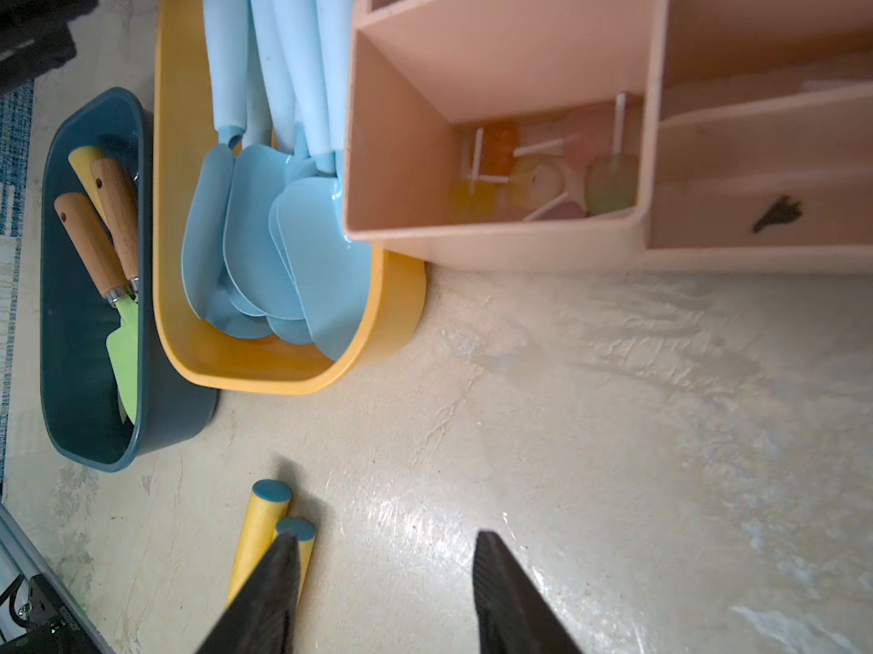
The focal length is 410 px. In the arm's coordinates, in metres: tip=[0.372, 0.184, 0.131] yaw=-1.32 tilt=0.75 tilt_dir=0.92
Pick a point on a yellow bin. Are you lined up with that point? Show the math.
Yellow bin: at (187, 332)
Where the gripper would land, going straight down: (510, 468)
Offset right in the picture ≈ -0.175 m
Offset up in the picture ≈ 0.066 m
Picture right, in the arm's axes = (cos(yaw), sin(yaw)) = (cos(-1.32), sin(-1.32)) = (0.248, -0.969)
Picture up, in the arm's axes = (-sin(yaw), cos(yaw)) = (0.969, 0.248)
Move = offset right × picture right + offset up × picture up = -0.175 × (0.248, -0.969) + 0.066 × (0.969, 0.248) = (0.021, 0.186) m
Goal = tip + move = (0.372, 0.184) + (0.021, 0.186) = (0.393, 0.370) m
Length of the move = √(0.021² + 0.186²) = 0.187 m
Lined up (within 0.02 m)? 0.187 ≥ 0.02, so no
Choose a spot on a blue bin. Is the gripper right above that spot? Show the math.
Blue bin: at (91, 435)
Where the gripper would land, going straight down: (510, 468)
Offset right in the picture ≈ -0.338 m
Offset up in the picture ≈ -0.005 m (as if seen from straight overhead; perspective puts the point's pixel above the landing spot)
Picture right, in the arm's axes = (cos(yaw), sin(yaw)) = (cos(-1.32), sin(-1.32)) = (0.248, -0.969)
Picture up, in the arm's axes = (-sin(yaw), cos(yaw)) = (0.969, 0.248)
Move = offset right × picture right + offset up × picture up = -0.338 × (0.248, -0.969) + (-0.005) × (0.969, 0.248) = (-0.089, 0.326) m
Goal = tip + move = (0.372, 0.184) + (-0.089, 0.326) = (0.283, 0.510) m
Length of the move = √((-0.089)² + 0.326²) = 0.338 m
Lined up (within 0.02 m)? 0.338 ≥ 0.02, so no
